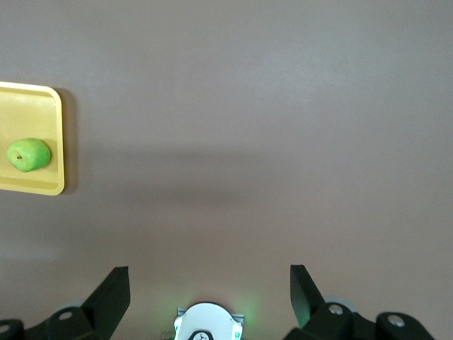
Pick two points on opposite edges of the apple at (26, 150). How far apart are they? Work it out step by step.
True size: about 7.6 cm
Edge pixels: (23, 139), (33, 170)
Size in pixels = sqrt((33 - 23)^2 + (170 - 139)^2) = 33 px
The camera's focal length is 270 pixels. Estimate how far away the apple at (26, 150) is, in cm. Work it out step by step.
Distance = focal length * true size / size in pixels = 270 * 7.6 / 33 = 62.2 cm
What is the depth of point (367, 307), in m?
0.709
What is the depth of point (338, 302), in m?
0.713
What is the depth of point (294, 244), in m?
0.686
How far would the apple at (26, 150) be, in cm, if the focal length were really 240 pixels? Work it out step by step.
Distance = focal length * true size / size in pixels = 240 * 7.6 / 33 = 55.3 cm
